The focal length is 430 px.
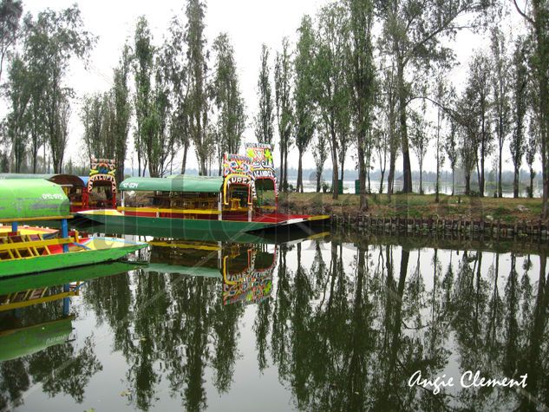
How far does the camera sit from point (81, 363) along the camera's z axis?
7.48 meters

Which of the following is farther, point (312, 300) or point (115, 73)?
point (115, 73)

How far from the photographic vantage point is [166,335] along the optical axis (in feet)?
28.3

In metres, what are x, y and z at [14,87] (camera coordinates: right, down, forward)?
(-22.14, -10.11, 36.62)

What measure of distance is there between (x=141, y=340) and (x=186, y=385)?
6.81 feet

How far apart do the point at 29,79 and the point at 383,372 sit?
36827 mm

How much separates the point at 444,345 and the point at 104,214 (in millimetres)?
24037

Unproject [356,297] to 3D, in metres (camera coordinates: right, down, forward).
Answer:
(2.23, 2.46, 11.63)

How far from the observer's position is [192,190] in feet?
78.7

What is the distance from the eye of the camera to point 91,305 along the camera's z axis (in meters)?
10.7

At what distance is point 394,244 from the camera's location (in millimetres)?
21000

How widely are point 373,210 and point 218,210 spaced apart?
10915 millimetres

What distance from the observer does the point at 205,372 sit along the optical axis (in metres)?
7.21

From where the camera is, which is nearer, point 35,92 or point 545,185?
point 545,185

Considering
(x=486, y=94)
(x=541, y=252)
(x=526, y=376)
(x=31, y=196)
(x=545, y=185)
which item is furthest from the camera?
(x=486, y=94)

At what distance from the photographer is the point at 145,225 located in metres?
26.0

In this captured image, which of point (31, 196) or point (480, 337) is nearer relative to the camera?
point (480, 337)

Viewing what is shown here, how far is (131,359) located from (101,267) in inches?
318

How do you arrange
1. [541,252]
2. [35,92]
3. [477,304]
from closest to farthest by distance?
[477,304]
[541,252]
[35,92]

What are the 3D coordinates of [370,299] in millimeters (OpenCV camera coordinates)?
(2534, 2465, 11328)

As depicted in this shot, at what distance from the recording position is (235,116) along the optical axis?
38000mm

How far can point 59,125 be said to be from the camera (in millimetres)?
43312

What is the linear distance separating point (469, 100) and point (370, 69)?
8632mm
